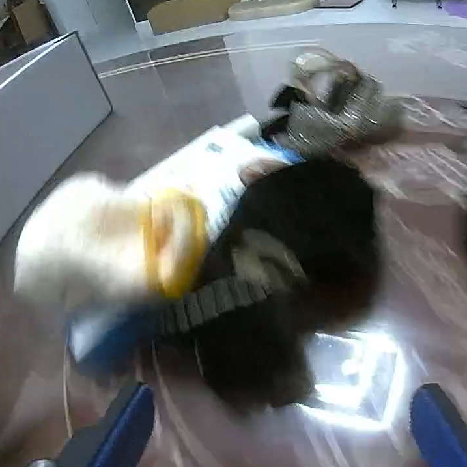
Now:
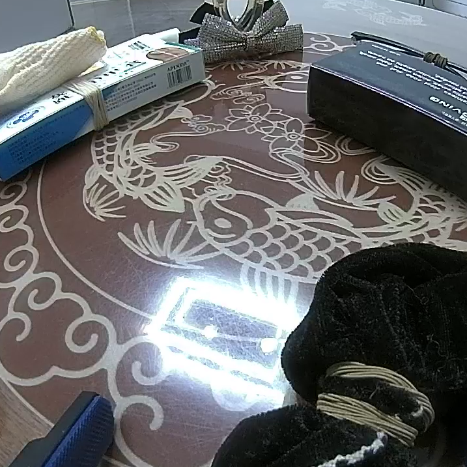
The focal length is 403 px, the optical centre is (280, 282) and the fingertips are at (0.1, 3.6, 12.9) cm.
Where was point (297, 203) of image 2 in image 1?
out of view
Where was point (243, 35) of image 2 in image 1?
[343, 125]
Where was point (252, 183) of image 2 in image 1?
[430, 363]
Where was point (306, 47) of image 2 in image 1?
[408, 123]
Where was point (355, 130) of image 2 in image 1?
out of view
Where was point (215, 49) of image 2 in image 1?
[315, 147]
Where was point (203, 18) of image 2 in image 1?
[288, 107]
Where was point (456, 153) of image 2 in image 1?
out of view
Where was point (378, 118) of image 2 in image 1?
out of view
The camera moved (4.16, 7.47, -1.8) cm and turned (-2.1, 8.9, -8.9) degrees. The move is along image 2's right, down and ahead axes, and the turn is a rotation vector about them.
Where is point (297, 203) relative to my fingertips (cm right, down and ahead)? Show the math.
Same point in image 1: out of view, so can't triangulate
Depth: about 16.7 cm
Right of the camera = (x - centre x) * depth / focal length = (297 - 280) * 16.7 / 403 = 0.7 cm
Down from the camera = (y - centre y) * depth / focal length = (203 - 282) * 16.7 / 403 = -3.3 cm
From the fingertips = (right, down, depth) - fingertips = (0.7, -3.3, 16.7) - (0.1, 3.6, 12.9) = (0.6, -6.9, 3.8) cm
Between the fingers? no
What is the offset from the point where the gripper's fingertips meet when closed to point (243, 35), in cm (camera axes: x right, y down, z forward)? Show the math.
Same point in image 1: (343, 125)
Lens distortion: too large to triangulate
Depth: about 24.0 cm
Right of the camera: about -2.6 cm
Down from the camera: about -17.1 cm
From the fingertips = (right, down, depth) - fingertips = (-2.6, -17.1, 24.0) - (0.1, 3.6, 12.9) = (-2.7, -20.7, 11.1) cm
Between the fingers? no
